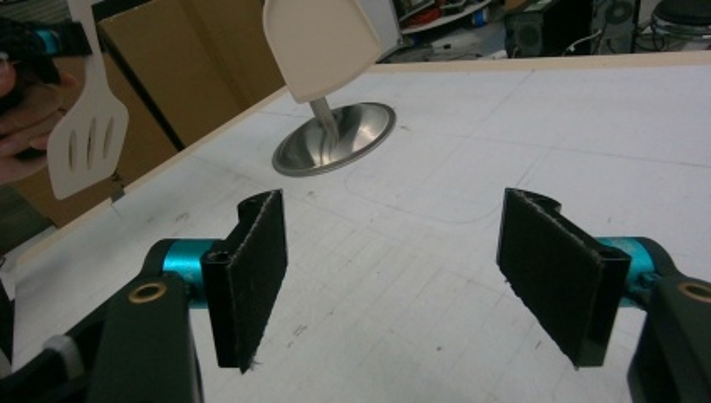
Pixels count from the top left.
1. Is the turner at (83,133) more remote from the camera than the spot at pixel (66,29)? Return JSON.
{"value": true}
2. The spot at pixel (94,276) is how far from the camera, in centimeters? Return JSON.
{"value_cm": 35.7}
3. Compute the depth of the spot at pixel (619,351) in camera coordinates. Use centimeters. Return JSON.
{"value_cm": 15.0}
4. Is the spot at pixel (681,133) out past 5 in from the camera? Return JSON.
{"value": true}
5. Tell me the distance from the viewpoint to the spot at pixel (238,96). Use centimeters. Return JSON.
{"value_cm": 198.4}
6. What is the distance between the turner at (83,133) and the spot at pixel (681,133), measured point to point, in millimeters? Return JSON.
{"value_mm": 458}
